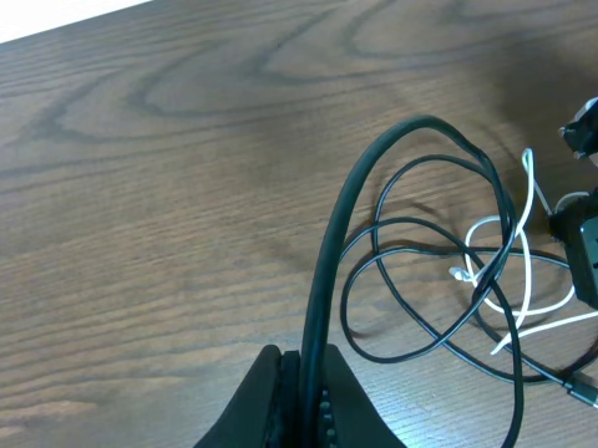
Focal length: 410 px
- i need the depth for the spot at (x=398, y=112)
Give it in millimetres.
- Close to 370 mm.
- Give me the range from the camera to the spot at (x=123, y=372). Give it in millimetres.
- The depth is 332 mm.
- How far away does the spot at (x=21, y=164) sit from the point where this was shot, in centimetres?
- About 36.6 cm.
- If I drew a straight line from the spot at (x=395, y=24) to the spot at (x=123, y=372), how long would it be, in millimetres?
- Around 398 mm, point to point.
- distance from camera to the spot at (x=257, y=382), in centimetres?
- 7.3 cm or so.
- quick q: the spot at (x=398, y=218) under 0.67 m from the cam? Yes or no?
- yes
